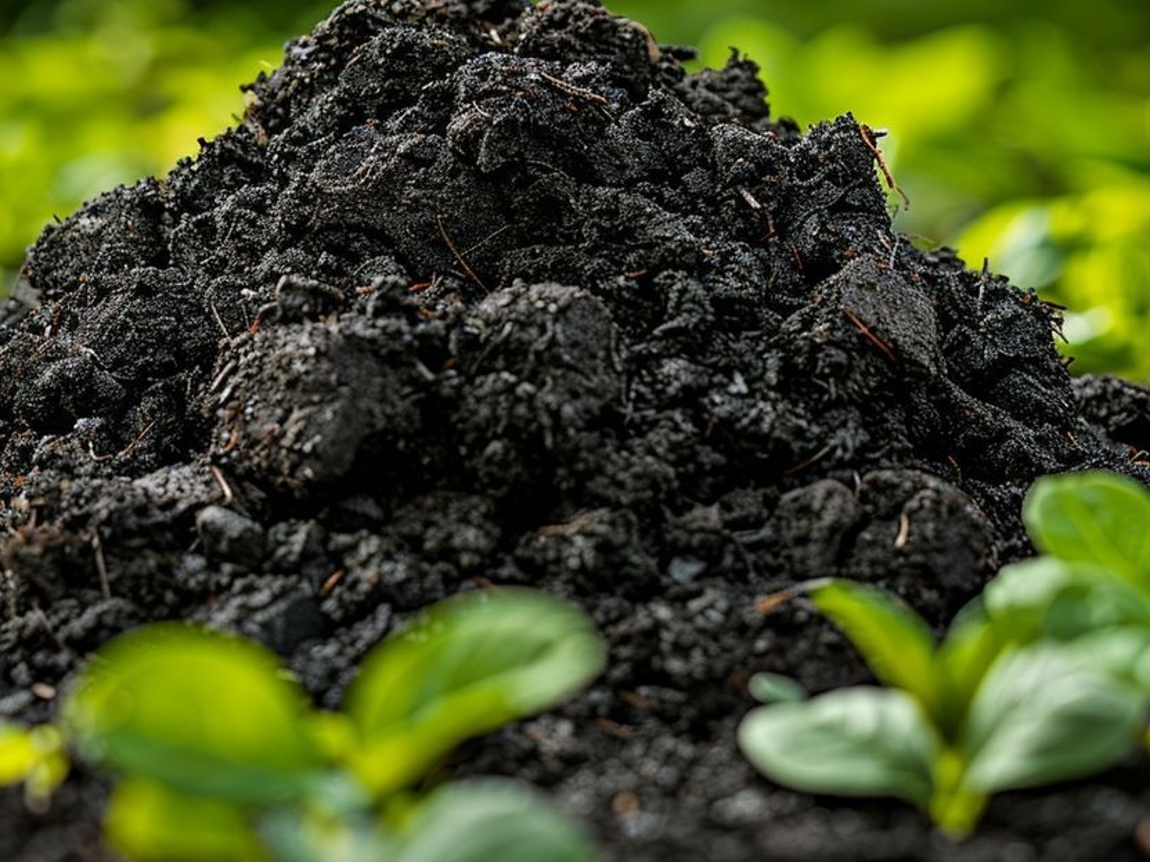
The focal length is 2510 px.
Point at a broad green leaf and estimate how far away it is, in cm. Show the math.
Pixel: (197, 717)
Endpoints: (80, 684), (323, 756)
Apparent size = √((323 - 80)² + (756 - 684)²) = 253 px
Real size ≈ 4.2 cm
Depth = focal length × real size / apparent size = 2510 × 4.2 / 253 = 41.7 cm
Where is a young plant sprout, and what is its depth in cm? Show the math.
Pixel: (941, 713)
Endpoints: (747, 717), (1141, 717)
Apparent size = 1141 - 747 = 394 px
Real size ≈ 6.9 cm
Depth = focal length × real size / apparent size = 2510 × 6.9 / 394 = 44.0 cm
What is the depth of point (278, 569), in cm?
52.6
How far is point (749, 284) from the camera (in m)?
0.584
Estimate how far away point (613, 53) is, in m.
0.638
